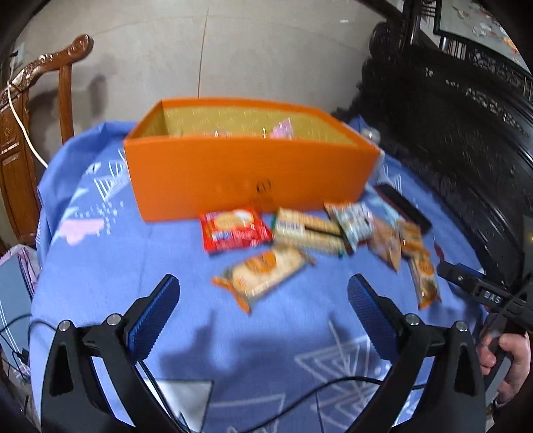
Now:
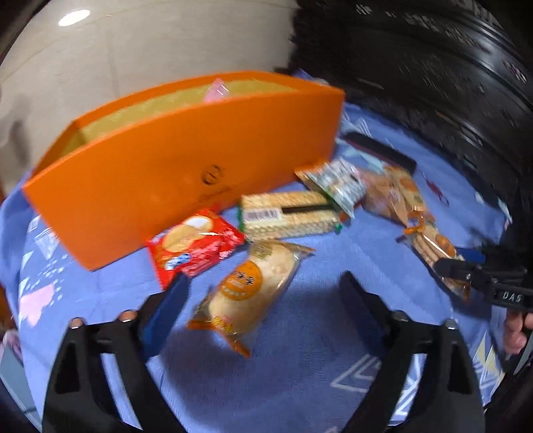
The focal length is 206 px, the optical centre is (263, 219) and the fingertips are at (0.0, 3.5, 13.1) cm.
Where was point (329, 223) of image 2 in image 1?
[335, 248]
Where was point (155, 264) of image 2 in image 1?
[203, 232]
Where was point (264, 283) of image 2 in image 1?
[275, 270]
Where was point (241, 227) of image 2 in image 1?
[272, 229]
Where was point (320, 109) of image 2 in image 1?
[358, 161]
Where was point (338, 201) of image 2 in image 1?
[348, 234]
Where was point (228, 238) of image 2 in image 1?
[261, 232]
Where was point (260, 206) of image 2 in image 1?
[290, 219]
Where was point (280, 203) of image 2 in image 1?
[305, 222]
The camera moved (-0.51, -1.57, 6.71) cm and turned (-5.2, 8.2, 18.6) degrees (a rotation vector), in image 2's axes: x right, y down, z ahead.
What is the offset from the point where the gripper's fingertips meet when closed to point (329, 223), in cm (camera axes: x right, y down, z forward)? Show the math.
Match in image 1: (335, 248)
Lens distortion: too large to triangulate
Depth by eye ≈ 19.2 cm
Right of the camera ≈ 6.4 cm
Down from the camera ≈ 0.4 cm
Offset = (right, down, depth) − fingertips = (6.4, 0.4, 19.2) − (0.0, 3.5, 13.1) = (6.4, -3.1, 6.1) cm
Is that point where the fingertips would close? no
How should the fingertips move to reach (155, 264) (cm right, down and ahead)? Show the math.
Match in image 1: (203, 232)
Lens distortion: too large to triangulate
Depth by eye ≈ 14.8 cm
Right of the camera ≈ -8.8 cm
Down from the camera ≈ 3.7 cm
Offset = (right, down, depth) − fingertips = (-8.8, 3.7, 14.8) − (0.0, 3.5, 13.1) = (-8.8, 0.2, 1.7) cm
Is that point where the fingertips would close? no
